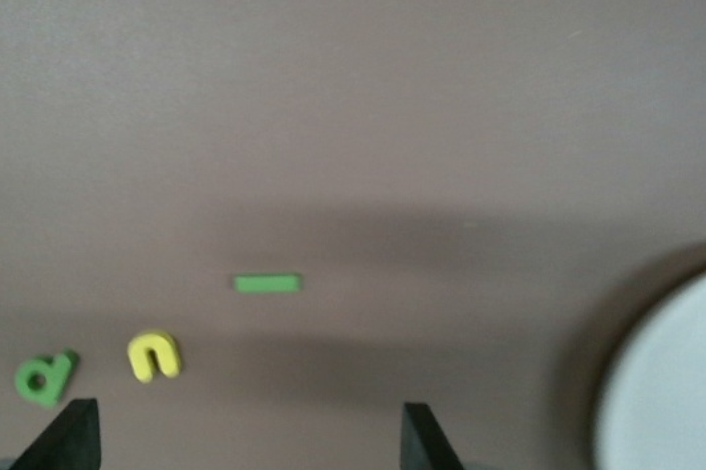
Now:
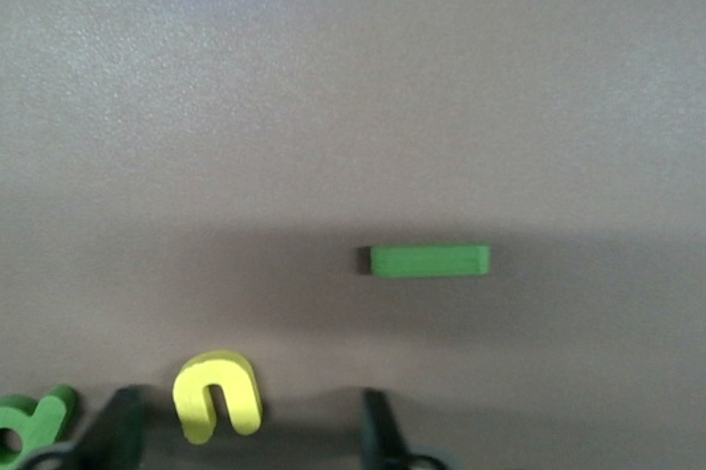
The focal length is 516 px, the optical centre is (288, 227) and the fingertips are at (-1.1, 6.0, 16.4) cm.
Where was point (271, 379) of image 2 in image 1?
[184, 345]
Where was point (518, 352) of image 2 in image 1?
[319, 333]
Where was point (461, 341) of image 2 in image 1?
[288, 327]
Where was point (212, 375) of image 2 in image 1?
[150, 343]
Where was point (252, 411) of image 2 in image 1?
[174, 366]
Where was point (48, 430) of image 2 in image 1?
[61, 373]
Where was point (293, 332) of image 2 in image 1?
[195, 319]
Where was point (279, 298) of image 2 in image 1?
[186, 300]
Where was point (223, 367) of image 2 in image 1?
[155, 339]
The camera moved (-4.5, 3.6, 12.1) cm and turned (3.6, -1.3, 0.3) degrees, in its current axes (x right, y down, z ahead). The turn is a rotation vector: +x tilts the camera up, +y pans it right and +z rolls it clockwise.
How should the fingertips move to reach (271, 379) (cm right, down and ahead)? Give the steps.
In image 1: (184, 345)
Lens distortion: small
With the camera's turn undone = (184, 345) rotated by (-3.6, 1.3, -0.3) degrees = (195, 380)
Shift in x = 195 − 271 = -76 px
Pixels from centre = 195 − 288 = -93 px
Depth = (focal length × move right − pixels from centre × move ahead) / shift = (516 × (-4.5) − (-93) × 12.1) / (-76) = (-2322 − (-1125.3)) / (-76) = -1196.7 / (-76) = 15.7 cm
Right of the camera = (x − centre x) × depth / focal length = (271 − 288) × 15.7 / 516 = -0.5 cm
Down from the camera = (y − centre y) × depth / focal length = (379 − 227) × 15.7 / 516 = 4.6 cm
Offset = (right, down, depth) − fingertips = (-0.5, 4.6, 15.7) − (-1.1, 6.0, 16.4) = (0.6, -1.4, -0.7) cm
Between the fingers? maybe
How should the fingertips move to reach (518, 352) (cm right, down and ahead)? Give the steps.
In image 1: (319, 333)
Lens distortion: small
With the camera's turn undone = (319, 333) rotated by (-3.6, 1.3, -0.3) degrees = (332, 367)
Shift in x = 332 − 518 = -186 px
Pixels from centre = 332 − 288 = 44 px
Depth = (focal length × move right − pixels from centre × move ahead) / shift = (516 × (-4.5) − 44 × 12.1) / (-186) = (-2322 − 532.4) / (-186) = -2854.4 / (-186) = 15.3 cm
Right of the camera = (x − centre x) × depth / focal length = (518 − 288) × 15.3 / 516 = 6.8 cm
Down from the camera = (y − centre y) × depth / focal length = (352 − 227) × 15.3 / 516 = 3.7 cm
Offset = (right, down, depth) − fingertips = (6.8, 3.7, 15.3) − (-1.1, 6.0, 16.4) = (7.9, -2.3, -1.1) cm
Between the fingers? no
